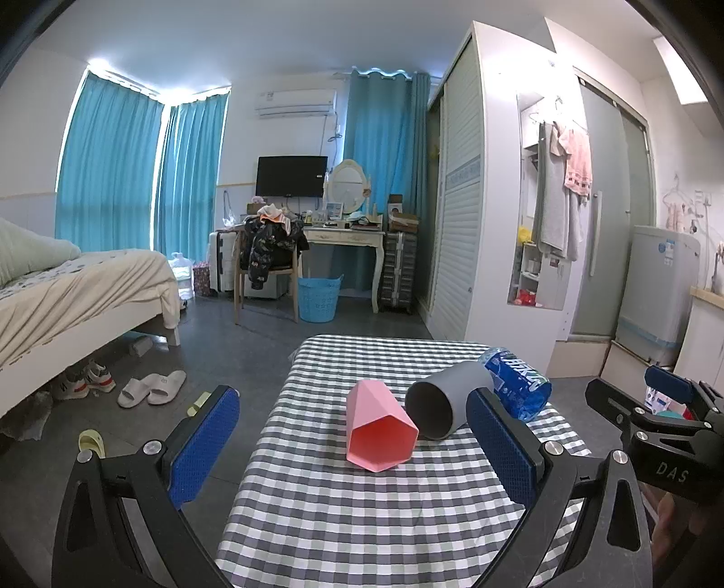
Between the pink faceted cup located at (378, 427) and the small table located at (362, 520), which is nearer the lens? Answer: the small table
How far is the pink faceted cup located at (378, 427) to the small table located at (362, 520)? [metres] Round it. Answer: approx. 0.09 metres
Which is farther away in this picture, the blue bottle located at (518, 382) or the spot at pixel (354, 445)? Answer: the blue bottle located at (518, 382)
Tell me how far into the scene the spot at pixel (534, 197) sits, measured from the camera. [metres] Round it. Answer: approx. 1.11 metres
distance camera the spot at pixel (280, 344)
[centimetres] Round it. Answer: approx. 169 centimetres
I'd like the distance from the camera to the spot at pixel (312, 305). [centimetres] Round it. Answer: approx. 207 centimetres
